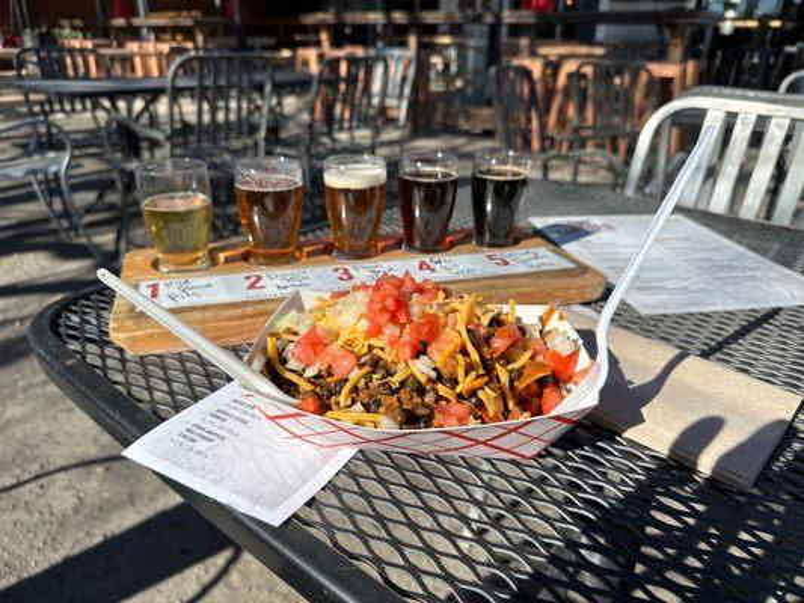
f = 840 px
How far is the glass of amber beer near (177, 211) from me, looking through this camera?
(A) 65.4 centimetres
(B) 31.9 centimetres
(A) 65.4 centimetres
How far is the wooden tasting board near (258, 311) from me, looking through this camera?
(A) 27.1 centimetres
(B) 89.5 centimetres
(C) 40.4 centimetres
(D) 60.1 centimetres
(D) 60.1 centimetres
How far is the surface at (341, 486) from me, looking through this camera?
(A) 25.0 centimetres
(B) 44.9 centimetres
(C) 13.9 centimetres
(B) 44.9 centimetres
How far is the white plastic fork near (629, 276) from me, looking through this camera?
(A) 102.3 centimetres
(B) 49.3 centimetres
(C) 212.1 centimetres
(B) 49.3 centimetres
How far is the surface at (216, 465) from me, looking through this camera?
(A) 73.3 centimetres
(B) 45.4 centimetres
(B) 45.4 centimetres
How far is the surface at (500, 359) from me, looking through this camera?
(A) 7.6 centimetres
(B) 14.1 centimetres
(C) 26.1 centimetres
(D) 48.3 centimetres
(D) 48.3 centimetres
